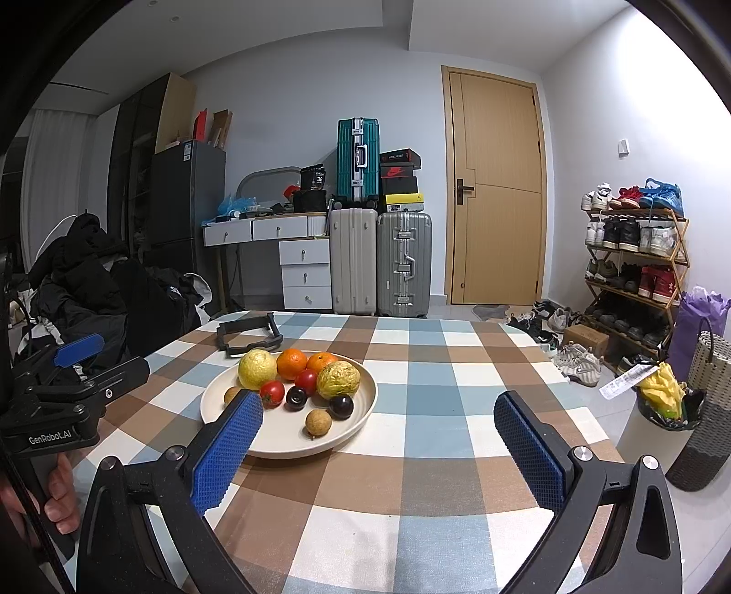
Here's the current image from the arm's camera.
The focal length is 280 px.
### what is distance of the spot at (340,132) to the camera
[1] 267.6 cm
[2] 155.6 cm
2

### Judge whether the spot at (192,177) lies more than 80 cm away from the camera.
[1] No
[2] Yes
2

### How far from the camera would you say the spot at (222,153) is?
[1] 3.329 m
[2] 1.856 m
2

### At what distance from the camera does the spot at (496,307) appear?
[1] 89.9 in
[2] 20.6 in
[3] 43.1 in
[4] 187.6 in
1

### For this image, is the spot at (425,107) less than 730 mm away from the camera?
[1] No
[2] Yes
1

